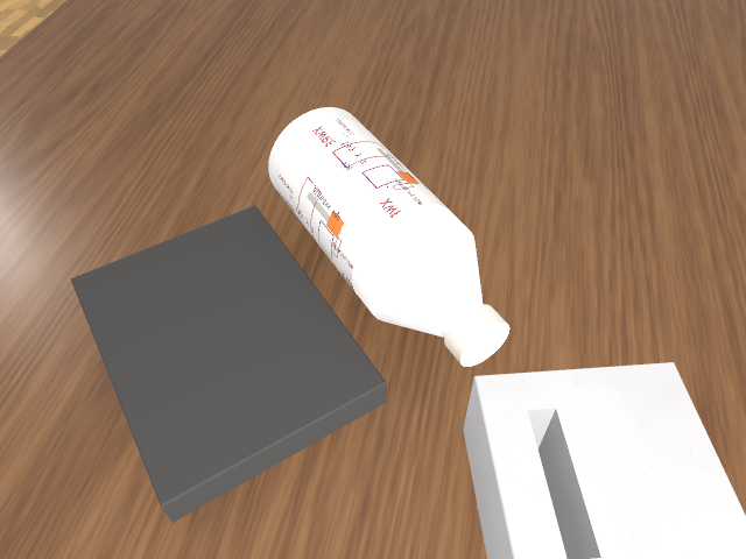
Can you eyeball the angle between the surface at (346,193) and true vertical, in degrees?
59°
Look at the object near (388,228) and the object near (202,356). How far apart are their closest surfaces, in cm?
1.6 cm
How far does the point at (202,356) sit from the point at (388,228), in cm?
11.5 cm
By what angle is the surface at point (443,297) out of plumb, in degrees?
49°
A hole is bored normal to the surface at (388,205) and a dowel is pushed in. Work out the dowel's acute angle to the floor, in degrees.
80°
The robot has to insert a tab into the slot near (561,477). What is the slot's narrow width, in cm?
1.2 cm
